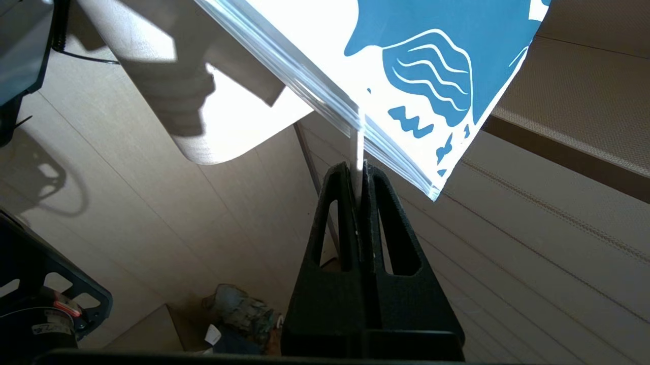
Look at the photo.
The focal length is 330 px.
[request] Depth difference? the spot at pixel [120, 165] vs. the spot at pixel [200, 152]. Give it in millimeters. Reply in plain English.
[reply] The distance from the camera to the spot at pixel [120, 165] exceeds that to the spot at pixel [200, 152] by 696 millimetres.
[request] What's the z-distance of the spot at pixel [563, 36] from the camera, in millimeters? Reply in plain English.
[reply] The estimated depth of the spot at pixel [563, 36] from the camera is 301 millimetres.
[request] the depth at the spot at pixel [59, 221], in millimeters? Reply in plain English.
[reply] From the viewpoint of this photo, the spot at pixel [59, 221] is 933 millimetres away.
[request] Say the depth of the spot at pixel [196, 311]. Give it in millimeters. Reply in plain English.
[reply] In camera coordinates, the spot at pixel [196, 311] has a depth of 1401 millimetres.
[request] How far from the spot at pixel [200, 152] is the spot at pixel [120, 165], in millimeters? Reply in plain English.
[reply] Taking depth into account, the spot at pixel [120, 165] and the spot at pixel [200, 152] are 860 millimetres apart.
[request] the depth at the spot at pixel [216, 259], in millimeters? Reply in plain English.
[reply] The spot at pixel [216, 259] lies at roughly 1312 millimetres from the camera.
